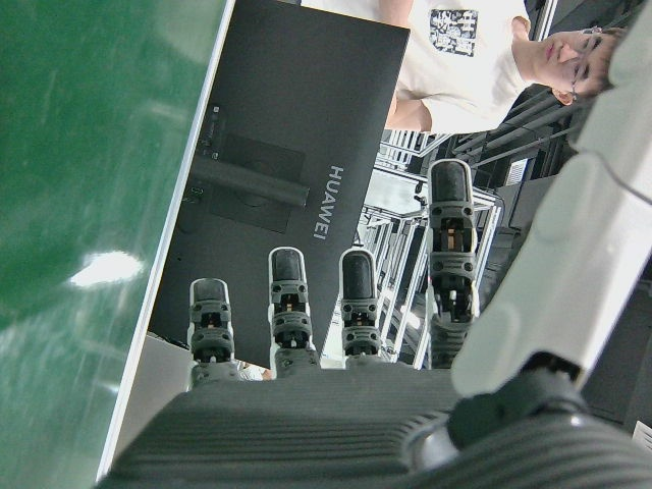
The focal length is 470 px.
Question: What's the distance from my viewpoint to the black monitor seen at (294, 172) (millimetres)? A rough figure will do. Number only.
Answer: 698

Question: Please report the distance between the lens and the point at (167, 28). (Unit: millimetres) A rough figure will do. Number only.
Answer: 181

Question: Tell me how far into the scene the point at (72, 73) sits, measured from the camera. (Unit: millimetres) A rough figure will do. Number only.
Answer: 125

